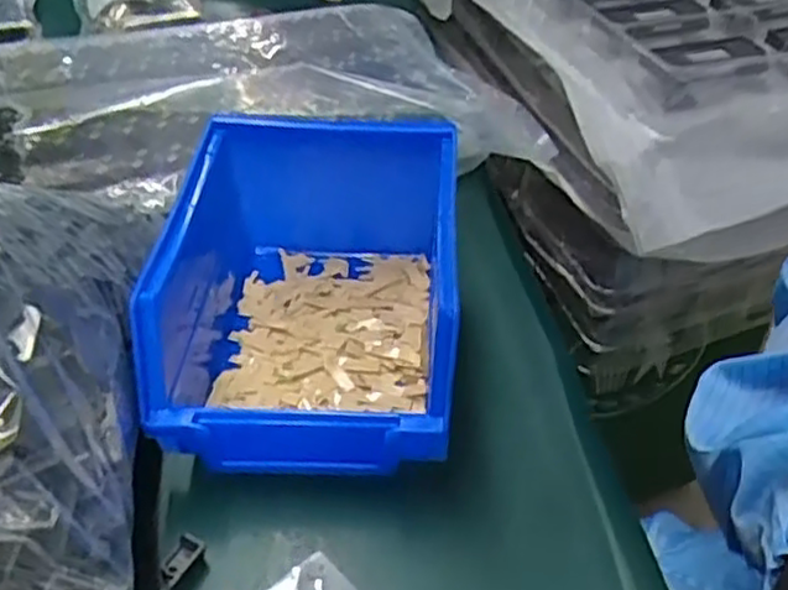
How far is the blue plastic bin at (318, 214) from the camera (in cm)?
33.7
